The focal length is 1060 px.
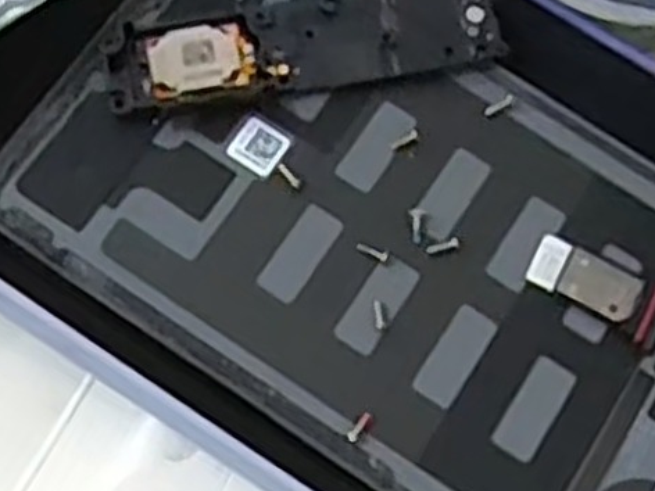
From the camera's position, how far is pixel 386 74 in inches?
7.32

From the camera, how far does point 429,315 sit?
0.175 metres

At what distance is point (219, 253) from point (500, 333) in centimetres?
4.8

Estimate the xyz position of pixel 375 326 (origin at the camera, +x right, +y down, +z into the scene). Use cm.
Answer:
(0.8, 1.3, 17.2)

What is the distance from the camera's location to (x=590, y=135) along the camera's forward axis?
19.0 cm

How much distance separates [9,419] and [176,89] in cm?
6.2

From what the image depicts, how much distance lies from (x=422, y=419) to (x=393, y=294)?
0.021 m

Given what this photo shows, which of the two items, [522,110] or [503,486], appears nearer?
[503,486]

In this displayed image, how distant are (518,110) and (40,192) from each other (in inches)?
3.30

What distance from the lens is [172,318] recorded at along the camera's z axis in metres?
0.169

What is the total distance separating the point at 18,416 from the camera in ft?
0.565

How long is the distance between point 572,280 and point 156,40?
0.081 m

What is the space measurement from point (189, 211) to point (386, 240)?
33 millimetres

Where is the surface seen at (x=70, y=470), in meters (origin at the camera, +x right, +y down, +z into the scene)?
(-0.042, 0.037, 0.171)

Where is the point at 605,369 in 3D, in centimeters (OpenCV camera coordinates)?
(4.6, 2.0, 17.6)

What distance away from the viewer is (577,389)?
0.573 feet

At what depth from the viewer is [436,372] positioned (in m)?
0.172

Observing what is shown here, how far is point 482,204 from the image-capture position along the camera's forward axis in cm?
18.2

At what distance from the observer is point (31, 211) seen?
6.77 inches
